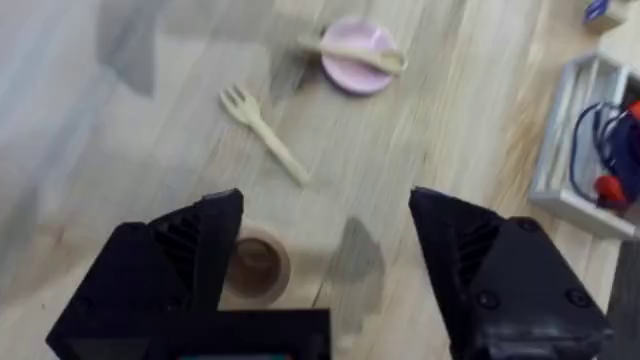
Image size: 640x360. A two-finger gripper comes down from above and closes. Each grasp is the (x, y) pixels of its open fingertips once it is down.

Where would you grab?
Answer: [[318, 33], [391, 88]]

